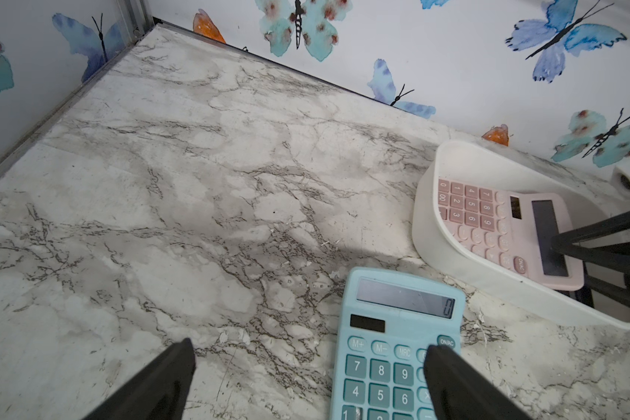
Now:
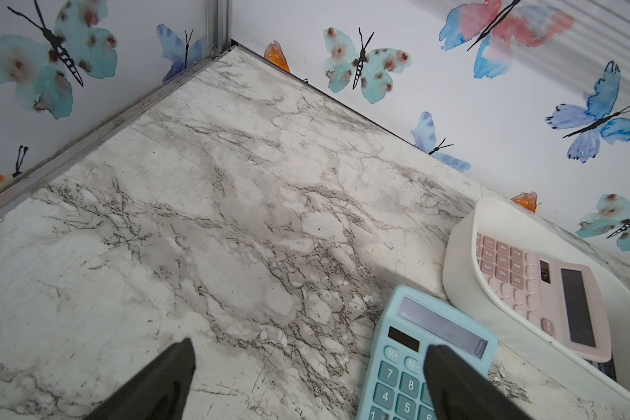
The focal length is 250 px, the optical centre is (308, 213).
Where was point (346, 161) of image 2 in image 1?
[298, 132]
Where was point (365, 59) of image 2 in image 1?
[302, 11]
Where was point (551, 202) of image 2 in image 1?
[522, 131]
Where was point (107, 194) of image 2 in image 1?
[23, 225]
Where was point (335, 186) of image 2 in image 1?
[288, 162]
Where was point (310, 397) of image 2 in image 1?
[281, 390]
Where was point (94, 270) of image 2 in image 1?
[21, 311]
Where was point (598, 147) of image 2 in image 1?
[563, 62]
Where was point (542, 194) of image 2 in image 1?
[512, 125]
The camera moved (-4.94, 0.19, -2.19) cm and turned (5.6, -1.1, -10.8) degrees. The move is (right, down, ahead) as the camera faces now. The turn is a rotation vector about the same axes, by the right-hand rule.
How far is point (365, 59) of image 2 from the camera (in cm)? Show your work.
Match in image 1: (302, 11)
Lens distortion: small, but non-square pixels can throw off triangulation
Depth by eye ≈ 43.1 cm
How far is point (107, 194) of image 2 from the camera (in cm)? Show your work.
Match in image 1: (23, 225)
Lens distortion: small
Corrected for the turn = (23, 225) rotated by (-5.6, 1.1, 10.8) degrees = (35, 197)
Disparity in x = 35 − 107 = -72 px
Pixels from centre = 35 − 308 = -273 px
Depth = (focal length × move right − pixels from centre × move ahead) ÷ disparity = (250 × (-4.94) − (-273) × (-2.19)) ÷ (-72) = (-1235 − 597.87) ÷ (-72) = -1832.87 ÷ (-72) = 25.5 cm
